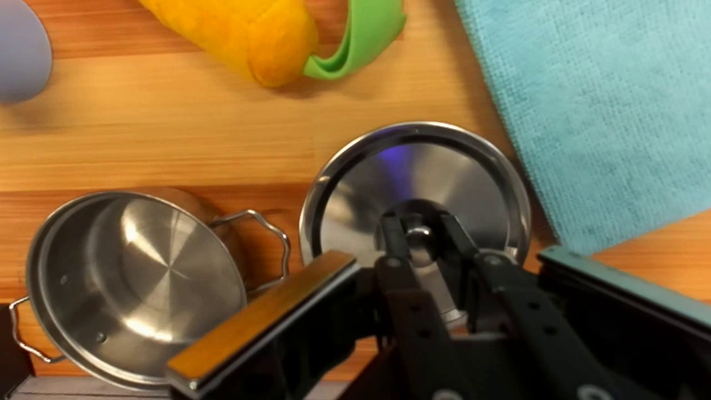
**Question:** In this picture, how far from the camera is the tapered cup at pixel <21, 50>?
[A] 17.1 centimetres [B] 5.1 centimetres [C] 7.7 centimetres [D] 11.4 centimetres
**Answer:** [A] 17.1 centimetres

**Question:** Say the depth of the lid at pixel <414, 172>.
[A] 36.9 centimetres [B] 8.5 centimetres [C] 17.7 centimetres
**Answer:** [C] 17.7 centimetres

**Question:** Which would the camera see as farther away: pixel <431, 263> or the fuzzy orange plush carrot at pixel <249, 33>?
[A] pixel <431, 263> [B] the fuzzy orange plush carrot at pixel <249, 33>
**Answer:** [A] pixel <431, 263>

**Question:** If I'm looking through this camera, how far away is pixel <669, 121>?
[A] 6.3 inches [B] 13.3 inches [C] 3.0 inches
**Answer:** [A] 6.3 inches

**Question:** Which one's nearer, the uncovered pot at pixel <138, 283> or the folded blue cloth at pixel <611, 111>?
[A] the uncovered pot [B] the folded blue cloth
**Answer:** [B] the folded blue cloth

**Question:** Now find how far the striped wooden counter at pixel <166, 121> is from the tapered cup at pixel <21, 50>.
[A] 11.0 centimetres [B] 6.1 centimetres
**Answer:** [B] 6.1 centimetres

